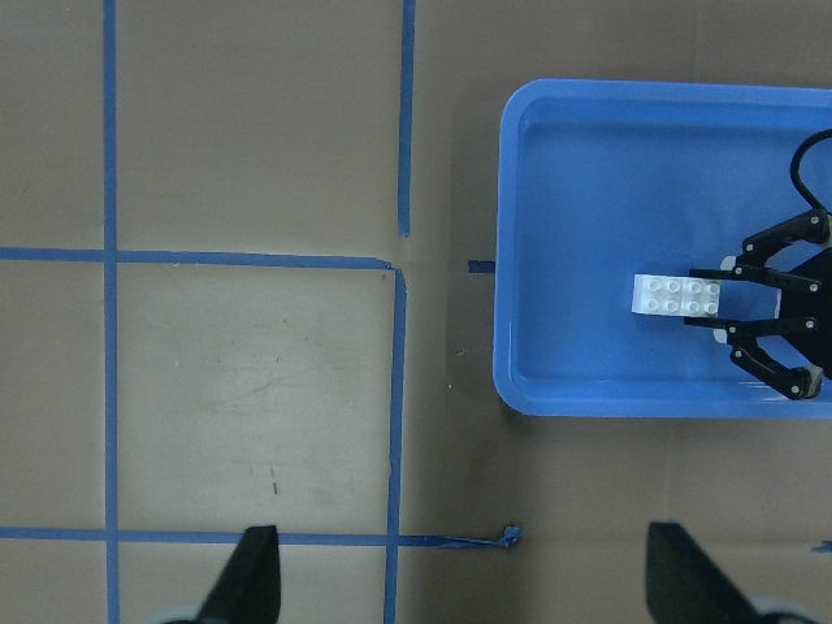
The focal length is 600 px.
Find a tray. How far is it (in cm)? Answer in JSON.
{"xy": [628, 178], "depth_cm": 50.5}
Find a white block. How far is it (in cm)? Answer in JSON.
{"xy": [666, 295], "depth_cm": 49.3}
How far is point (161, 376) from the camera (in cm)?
50.9
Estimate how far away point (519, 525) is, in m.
0.528
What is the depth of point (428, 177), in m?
0.502
